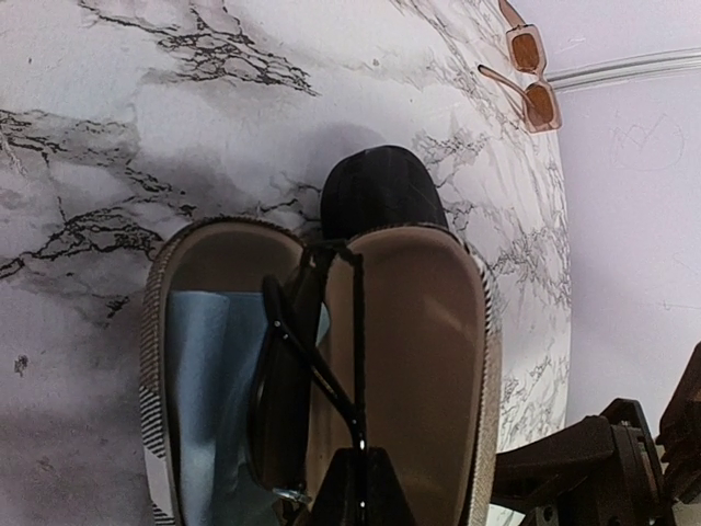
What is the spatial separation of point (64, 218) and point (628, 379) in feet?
2.430

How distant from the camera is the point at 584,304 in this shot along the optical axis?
23.08 inches

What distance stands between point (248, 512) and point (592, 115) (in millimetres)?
793

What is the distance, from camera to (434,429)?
9.0 cm

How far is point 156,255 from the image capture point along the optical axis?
0.315 feet

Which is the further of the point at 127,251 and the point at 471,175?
the point at 471,175

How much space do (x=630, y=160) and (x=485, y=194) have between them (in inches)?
19.80

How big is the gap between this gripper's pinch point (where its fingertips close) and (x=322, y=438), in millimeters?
13

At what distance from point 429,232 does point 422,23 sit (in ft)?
0.684

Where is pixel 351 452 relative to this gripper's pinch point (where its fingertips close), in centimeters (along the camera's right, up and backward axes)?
(-0.3, 0.6, 0.5)

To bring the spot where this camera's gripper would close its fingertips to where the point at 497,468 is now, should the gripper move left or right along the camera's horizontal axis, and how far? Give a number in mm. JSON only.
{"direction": "right", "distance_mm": 53}

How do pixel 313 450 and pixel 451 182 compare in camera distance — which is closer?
pixel 313 450

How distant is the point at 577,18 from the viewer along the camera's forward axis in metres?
0.431

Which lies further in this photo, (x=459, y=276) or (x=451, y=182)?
(x=451, y=182)

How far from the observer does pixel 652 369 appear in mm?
489

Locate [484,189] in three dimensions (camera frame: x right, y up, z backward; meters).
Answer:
(0.099, 0.063, -0.272)

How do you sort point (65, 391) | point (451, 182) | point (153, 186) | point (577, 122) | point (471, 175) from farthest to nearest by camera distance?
point (577, 122) > point (471, 175) > point (451, 182) > point (153, 186) > point (65, 391)

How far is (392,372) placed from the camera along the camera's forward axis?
0.103 metres

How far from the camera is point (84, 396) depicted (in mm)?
77

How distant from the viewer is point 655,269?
503 millimetres

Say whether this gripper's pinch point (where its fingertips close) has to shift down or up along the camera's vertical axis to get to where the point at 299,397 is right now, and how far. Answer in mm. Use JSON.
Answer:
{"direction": "up", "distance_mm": 20}

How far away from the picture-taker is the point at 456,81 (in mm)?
251

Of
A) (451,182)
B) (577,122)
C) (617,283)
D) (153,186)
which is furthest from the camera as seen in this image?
(577,122)

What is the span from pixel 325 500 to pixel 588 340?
667 millimetres

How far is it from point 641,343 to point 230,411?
2.246 feet

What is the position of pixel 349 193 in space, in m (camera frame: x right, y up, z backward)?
(-0.003, 0.027, -0.127)

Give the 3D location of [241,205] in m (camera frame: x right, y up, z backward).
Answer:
(-0.039, 0.022, -0.119)
